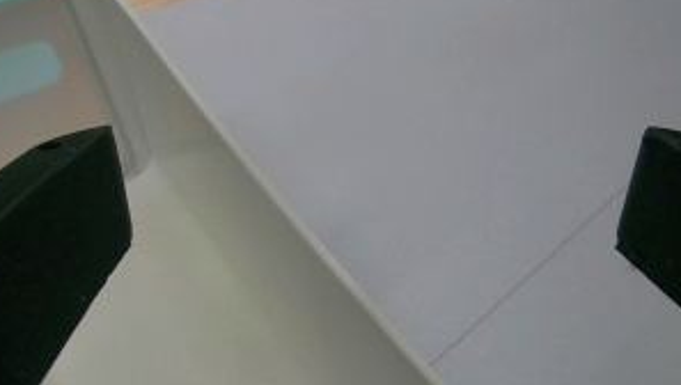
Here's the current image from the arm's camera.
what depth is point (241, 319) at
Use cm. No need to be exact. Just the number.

22

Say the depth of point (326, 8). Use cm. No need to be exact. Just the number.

37

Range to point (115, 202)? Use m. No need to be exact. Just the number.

0.09

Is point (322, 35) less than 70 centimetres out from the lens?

Yes

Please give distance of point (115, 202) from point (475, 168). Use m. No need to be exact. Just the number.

0.24

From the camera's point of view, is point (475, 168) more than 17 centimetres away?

Yes

